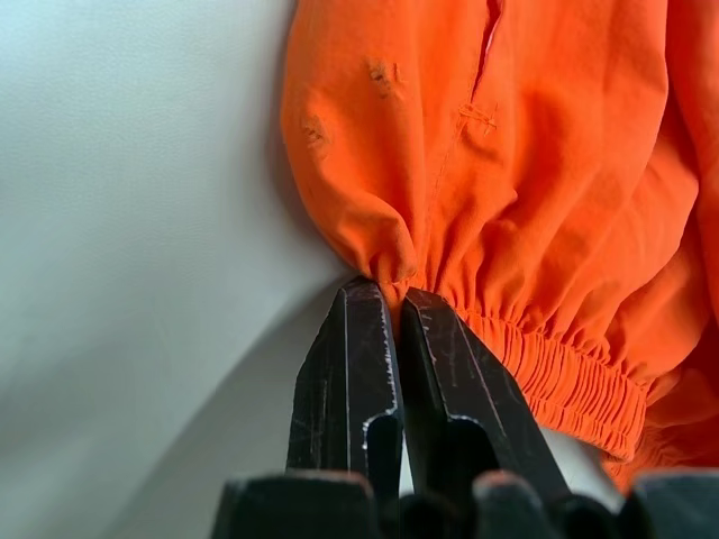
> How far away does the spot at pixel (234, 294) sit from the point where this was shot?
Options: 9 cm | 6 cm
9 cm
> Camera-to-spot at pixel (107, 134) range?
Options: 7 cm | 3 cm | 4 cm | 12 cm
7 cm
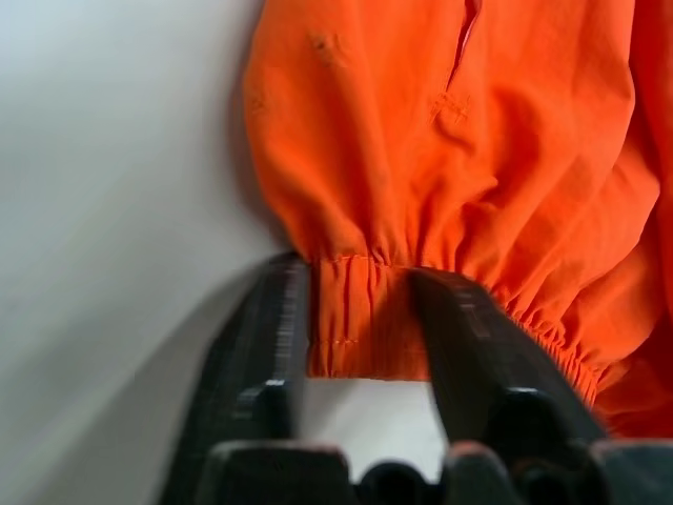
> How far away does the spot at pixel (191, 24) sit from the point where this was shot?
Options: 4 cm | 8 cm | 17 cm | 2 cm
8 cm
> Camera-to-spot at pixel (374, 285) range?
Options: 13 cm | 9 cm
9 cm
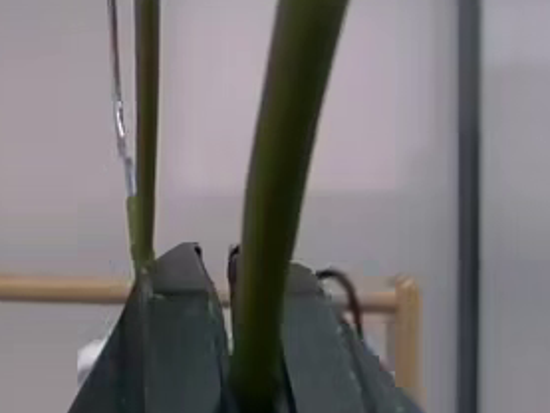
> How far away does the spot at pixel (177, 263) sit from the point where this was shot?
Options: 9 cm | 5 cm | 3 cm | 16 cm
9 cm
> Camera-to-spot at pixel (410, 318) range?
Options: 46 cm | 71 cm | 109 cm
71 cm
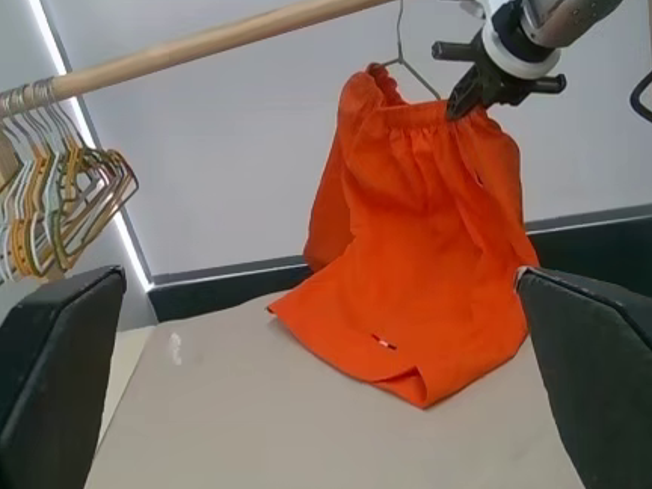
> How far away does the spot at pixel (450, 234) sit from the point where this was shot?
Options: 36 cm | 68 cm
68 cm
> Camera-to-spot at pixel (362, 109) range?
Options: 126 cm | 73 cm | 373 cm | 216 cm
73 cm
